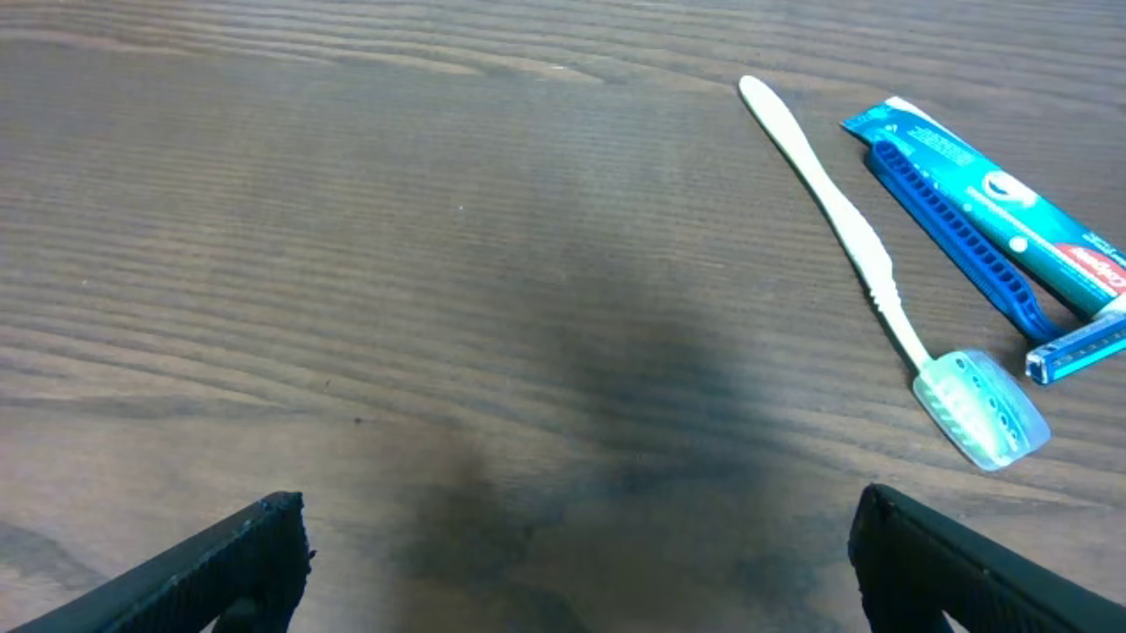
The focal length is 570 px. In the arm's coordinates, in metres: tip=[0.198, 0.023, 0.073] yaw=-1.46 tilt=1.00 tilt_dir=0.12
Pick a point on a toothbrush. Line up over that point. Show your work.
Toothbrush: at (861, 247)
Going straight down, the gripper lands at: (564, 580)
Error right in the picture ≈ 0.115 m
Error up in the picture ≈ 0.118 m
Picture right, in the arm's axes = (cos(yaw), sin(yaw)) = (cos(-1.46), sin(-1.46)) = (0.111, -0.994)
Picture up, in the arm's axes = (-sin(yaw), cos(yaw)) = (0.994, 0.111)
Move = error right · picture right + error up · picture up = 0.115 · (0.111, -0.994) + 0.118 · (0.994, 0.111) = (0.130, -0.101) m
Goal = tip + move = (0.198, 0.023) + (0.130, -0.101) = (0.328, -0.078) m
Distance to move = √(0.130² + (-0.101)²) = 0.165 m
Lined up before the move (within 0.02 m)? 0.165 ≥ 0.02, so no
